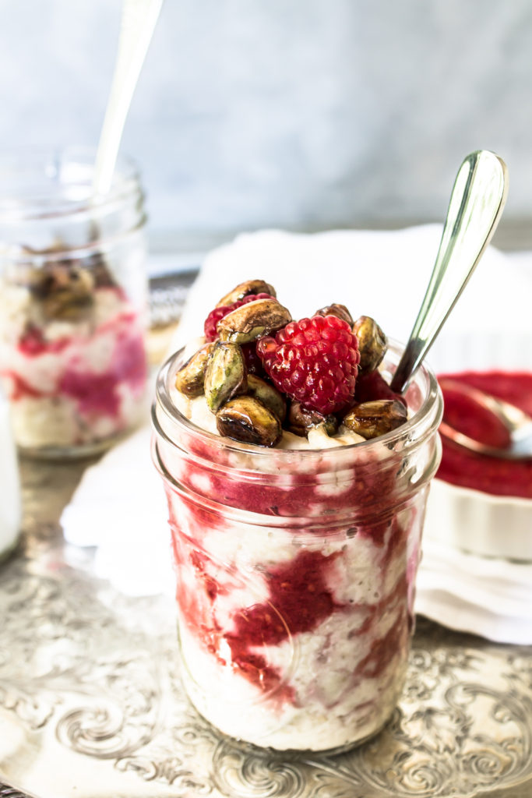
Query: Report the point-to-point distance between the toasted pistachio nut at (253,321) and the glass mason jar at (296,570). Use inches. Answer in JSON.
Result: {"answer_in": 2.4}
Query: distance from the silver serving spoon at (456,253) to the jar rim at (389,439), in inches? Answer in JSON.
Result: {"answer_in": 2.2}
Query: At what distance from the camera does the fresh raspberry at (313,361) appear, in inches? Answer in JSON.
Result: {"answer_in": 12.3}
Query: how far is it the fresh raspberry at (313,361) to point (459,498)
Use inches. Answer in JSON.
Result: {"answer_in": 4.9}
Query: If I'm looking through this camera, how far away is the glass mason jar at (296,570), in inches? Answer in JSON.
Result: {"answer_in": 12.8}
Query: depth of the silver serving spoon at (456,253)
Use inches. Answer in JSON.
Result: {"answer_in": 13.5}
